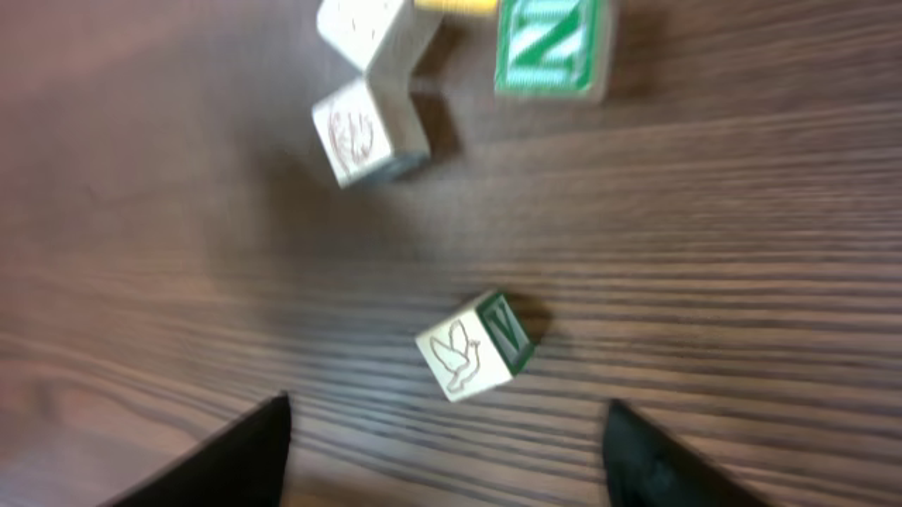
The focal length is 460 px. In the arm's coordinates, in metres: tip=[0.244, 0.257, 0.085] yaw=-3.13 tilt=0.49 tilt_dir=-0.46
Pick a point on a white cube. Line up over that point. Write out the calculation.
White cube: pixel (381, 33)
Going straight down, the gripper lands at: (552, 295)
Offset right in the image ≈ -0.056 m
Offset up in the image ≈ 0.095 m
Image right, in the arm's axes = (cos(yaw), sin(yaw)) = (cos(-3.13), sin(-3.13)) = (-1.000, -0.012)
Image up, in the arm's axes = (-sin(yaw), cos(yaw)) = (0.012, -1.000)
Move = offset right × image right + offset up × image up = -0.056 × (-1.000, -0.012) + 0.095 × (0.012, -1.000) = (0.057, -0.094) m
New position = tip + move = (0.244, 0.257) + (0.057, -0.094) = (0.301, 0.163) m
Distance to move = √(0.057² + (-0.094)²) = 0.110 m
Lined up before moving (within 0.02 m)? 0.110 ≥ 0.02, so no
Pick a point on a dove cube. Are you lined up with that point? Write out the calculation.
Dove cube: pixel (477, 347)
Going straight down, the gripper lands at: (552, 295)
Offset right in the image ≈ -0.019 m
Offset up in the image ≈ -0.014 m
Image right, in the arm's axes = (cos(yaw), sin(yaw)) = (cos(-3.13), sin(-3.13)) = (-1.000, -0.012)
Image up, in the arm's axes = (-sin(yaw), cos(yaw)) = (0.012, -1.000)
Move = offset right × image right + offset up × image up = -0.019 × (-1.000, -0.012) + (-0.014) × (0.012, -1.000) = (0.019, 0.014) m
New position = tip + move = (0.244, 0.257) + (0.019, 0.014) = (0.263, 0.271) m
Distance to move = √(0.019² + 0.014²) = 0.024 m
Lined up (within 0.02 m)? 0.024 ≥ 0.02, so no
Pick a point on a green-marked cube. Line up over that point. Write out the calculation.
Green-marked cube: pixel (555, 33)
Going straight down, the gripper lands at: (552, 295)
Offset right in the image ≈ 0.004 m
Offset up in the image ≈ 0.089 m
Image right, in the arm's axes = (cos(yaw), sin(yaw)) = (cos(-3.13), sin(-3.13)) = (-1.000, -0.012)
Image up, in the arm's axes = (-sin(yaw), cos(yaw)) = (0.012, -1.000)
Move = offset right × image right + offset up × image up = 0.004 × (-1.000, -0.012) + 0.089 × (0.012, -1.000) = (-0.003, -0.089) m
New position = tip + move = (0.244, 0.257) + (-0.003, -0.089) = (0.241, 0.168) m
Distance to move = √((-0.003)² + (-0.089)²) = 0.089 m
Lined up before moving (within 0.02 m)? 0.089 ≥ 0.02, so no
